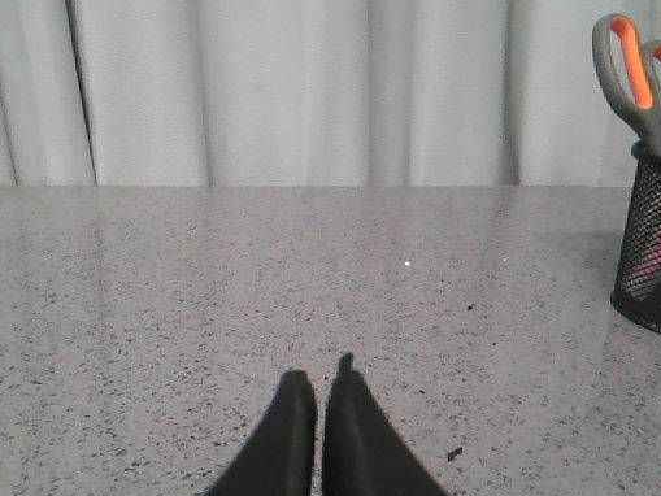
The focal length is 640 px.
Q: which of the spot at <320, 434> and the spot at <561, 282> does the camera see from farther away
A: the spot at <561, 282>
Q: Please give distance of the spot at <203, 433> from the spot at <387, 265>. No need to be exact.
A: 21 cm
Q: Of the spot at <387, 265> and the spot at <203, 433>, which is a longer way from the camera?
A: the spot at <387, 265>
Q: What is the direct line distance between the spot at <348, 307> and the spot at <320, 434>? No need to be exact.
A: 14 cm
Q: Is the distance from the camera to the spot at <348, 307> smaller than the distance from the camera to the spot at <621, 182>? Answer yes or no.
A: yes
Q: depth of the spot at <112, 353>
No need to be exact.
A: 33 cm
